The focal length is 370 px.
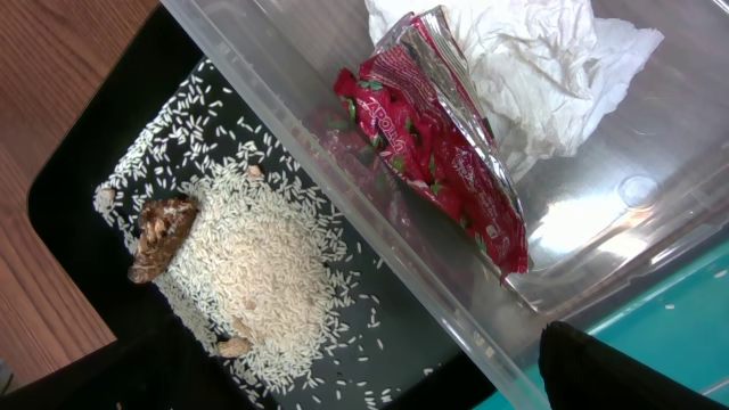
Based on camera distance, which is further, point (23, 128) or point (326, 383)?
point (23, 128)

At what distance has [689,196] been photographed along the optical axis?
18.1 cm

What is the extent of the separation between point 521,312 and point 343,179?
0.448 ft

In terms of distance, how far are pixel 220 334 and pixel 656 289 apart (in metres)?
0.26

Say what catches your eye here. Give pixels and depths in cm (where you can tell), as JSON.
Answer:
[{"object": "red wrapper", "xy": [439, 154], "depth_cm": 16.7}, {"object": "black tray", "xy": [103, 136], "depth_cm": 24.5}, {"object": "clear tub", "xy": [638, 195]}]

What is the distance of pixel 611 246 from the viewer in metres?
0.19

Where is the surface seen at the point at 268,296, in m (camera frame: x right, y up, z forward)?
(-0.064, -0.060, 0.244)

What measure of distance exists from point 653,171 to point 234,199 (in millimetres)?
241

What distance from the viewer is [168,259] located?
0.26m

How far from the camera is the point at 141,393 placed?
80mm

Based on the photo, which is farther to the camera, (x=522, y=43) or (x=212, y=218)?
(x=212, y=218)

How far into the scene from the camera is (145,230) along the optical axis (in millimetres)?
238

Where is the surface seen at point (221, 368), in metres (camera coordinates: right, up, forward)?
(-0.103, -0.116, 0.263)

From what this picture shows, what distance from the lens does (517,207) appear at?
0.17m

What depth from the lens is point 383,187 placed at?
0.592ft

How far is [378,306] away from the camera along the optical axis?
229 mm

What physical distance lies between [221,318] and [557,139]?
235mm

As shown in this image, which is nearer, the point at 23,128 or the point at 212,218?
the point at 212,218
